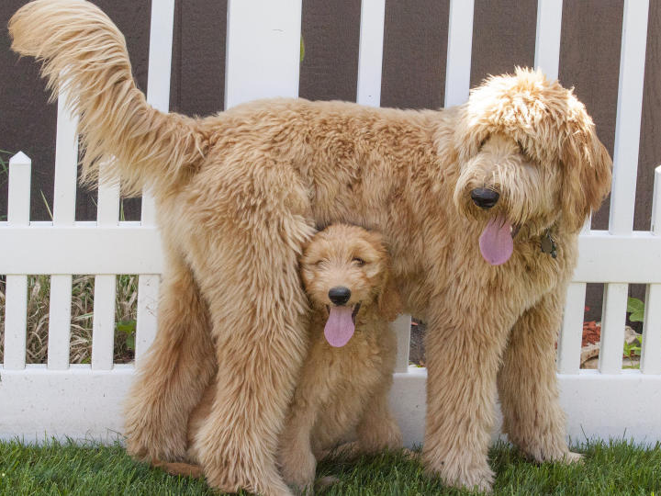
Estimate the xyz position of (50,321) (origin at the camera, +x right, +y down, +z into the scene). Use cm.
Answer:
(-122, 32, 350)

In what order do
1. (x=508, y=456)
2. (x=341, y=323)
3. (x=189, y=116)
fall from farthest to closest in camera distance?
(x=189, y=116) > (x=508, y=456) > (x=341, y=323)

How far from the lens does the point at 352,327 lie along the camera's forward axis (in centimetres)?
276

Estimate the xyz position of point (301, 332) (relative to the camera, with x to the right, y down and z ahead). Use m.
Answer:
(-0.10, 0.30, 2.86)

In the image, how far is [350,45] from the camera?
5.15m

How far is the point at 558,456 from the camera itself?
10.6ft

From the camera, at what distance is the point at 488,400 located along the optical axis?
2946mm

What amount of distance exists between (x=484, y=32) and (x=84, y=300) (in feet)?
10.0

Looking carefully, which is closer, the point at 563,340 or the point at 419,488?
the point at 419,488

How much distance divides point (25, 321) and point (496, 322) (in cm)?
201

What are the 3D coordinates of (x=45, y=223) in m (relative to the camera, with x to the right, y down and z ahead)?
(-1.23, -0.11, 3.48)

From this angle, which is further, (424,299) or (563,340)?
(563,340)

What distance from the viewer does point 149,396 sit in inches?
120

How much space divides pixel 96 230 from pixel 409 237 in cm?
138

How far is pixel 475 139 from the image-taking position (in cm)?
267

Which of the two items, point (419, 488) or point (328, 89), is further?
point (328, 89)

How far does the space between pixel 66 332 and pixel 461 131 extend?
1.94 meters

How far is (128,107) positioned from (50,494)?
4.54ft

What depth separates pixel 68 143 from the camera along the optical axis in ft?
11.3

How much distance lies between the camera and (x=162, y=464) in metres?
3.05

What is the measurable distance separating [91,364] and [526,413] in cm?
190

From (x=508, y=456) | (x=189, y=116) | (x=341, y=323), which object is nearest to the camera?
(x=341, y=323)

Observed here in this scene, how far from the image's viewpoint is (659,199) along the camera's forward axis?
365 centimetres
